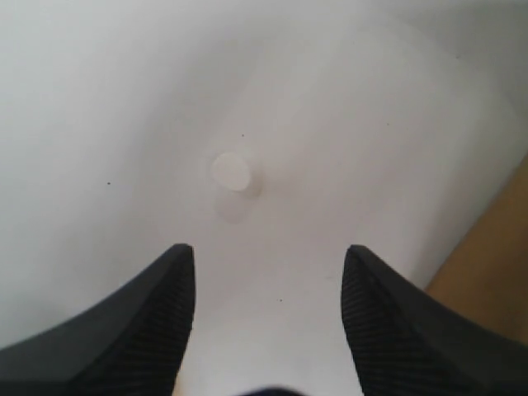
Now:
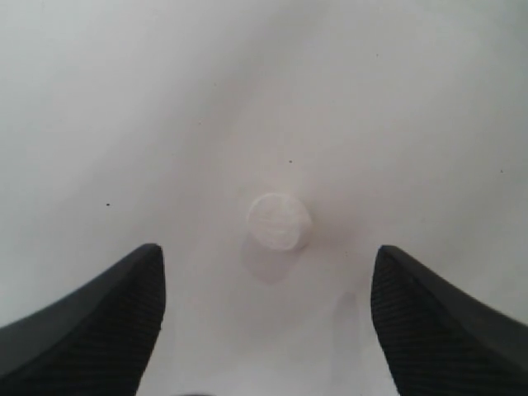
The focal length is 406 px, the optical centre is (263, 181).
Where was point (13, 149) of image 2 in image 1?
[28, 149]
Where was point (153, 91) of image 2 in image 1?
[133, 94]
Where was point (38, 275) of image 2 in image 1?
[56, 242]
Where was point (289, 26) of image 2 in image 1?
[229, 37]
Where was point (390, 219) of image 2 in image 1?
[313, 165]
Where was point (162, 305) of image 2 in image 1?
on the gripper
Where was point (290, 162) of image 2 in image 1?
[239, 134]
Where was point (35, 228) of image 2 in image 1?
[50, 206]
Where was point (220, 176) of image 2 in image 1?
[189, 150]
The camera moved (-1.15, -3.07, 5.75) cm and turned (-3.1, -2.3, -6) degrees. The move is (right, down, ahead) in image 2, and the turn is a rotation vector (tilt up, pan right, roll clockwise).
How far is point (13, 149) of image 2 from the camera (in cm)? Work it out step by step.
Match in image 1: (28, 149)
Lens distortion: small
Corrected for the turn = (28, 149) rotated by (3.1, 2.3, 6) degrees = (53, 104)
Shift in y = 104 - 149 = -45 px
Pixels from centre = 104 - 181 = -77 px
Depth = (focal length * move down - pixels from centre * move ahead) / shift = (406 * (-3.07) - (-77) * 5.75) / (-45) = (-1246.42 - (-442.75)) / (-45) = -803.67 / (-45) = 17.9 cm
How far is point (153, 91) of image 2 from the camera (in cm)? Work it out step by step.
Match in image 1: (133, 94)
Lens distortion: small
Corrected for the turn = (133, 94) rotated by (3.1, 2.3, 6) degrees = (160, 60)
Shift in y = 60 - 91 = -31 px
Pixels from centre = 60 - 181 = -121 px
Depth = (focal length * move down - pixels from centre * move ahead) / shift = (406 * (-3.07) - (-121) * 5.75) / (-31) = (-1246.42 - (-695.75)) / (-31) = -550.67 / (-31) = 17.8 cm
